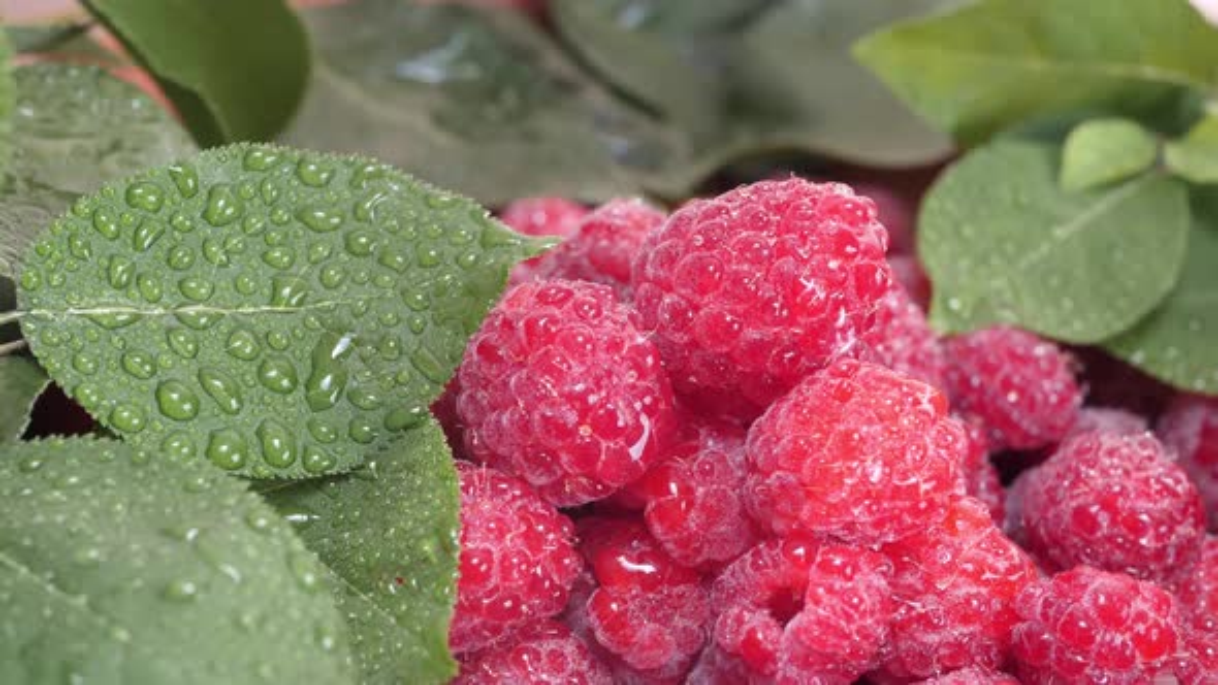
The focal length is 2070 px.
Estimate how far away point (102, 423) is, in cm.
16.0
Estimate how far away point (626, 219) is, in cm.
19.3
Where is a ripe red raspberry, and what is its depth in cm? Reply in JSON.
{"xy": [760, 287], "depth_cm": 16.7}
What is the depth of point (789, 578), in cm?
16.2
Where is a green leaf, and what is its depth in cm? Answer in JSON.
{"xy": [263, 306], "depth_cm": 16.6}
